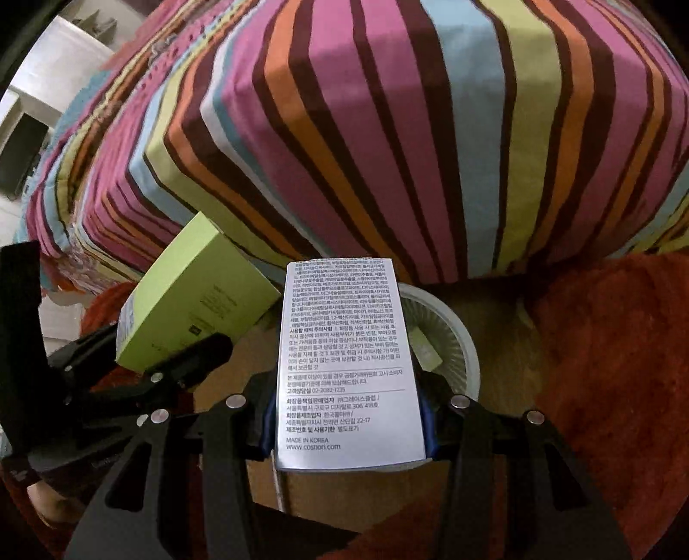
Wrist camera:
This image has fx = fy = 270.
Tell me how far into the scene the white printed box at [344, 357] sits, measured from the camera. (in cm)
9.3 cm from the camera.

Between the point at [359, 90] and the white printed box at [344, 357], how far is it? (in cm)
Straight line: 12.6 cm.

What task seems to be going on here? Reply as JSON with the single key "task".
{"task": "putting boxes into a round bin on the floor"}

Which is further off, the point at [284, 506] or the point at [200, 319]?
Looks like the point at [284, 506].

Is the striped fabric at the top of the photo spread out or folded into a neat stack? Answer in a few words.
Spread out

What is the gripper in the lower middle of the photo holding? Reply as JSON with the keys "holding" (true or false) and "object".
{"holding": true, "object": "white box with printed text"}

